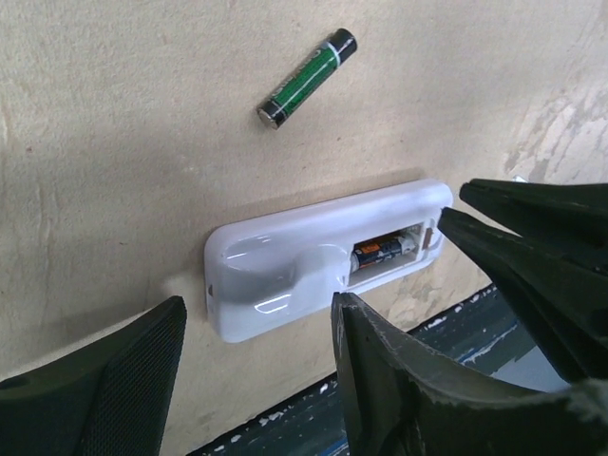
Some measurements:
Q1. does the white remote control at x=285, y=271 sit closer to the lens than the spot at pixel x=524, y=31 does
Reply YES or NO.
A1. YES

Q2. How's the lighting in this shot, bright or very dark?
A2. Fairly bright, with soft shadows.

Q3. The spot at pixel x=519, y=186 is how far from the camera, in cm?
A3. 15.2 centimetres

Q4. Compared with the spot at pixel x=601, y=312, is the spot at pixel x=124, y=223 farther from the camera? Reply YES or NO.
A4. YES

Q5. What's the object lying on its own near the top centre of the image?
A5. It's a green and black cylindrical battery.

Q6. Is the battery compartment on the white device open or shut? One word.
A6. Open

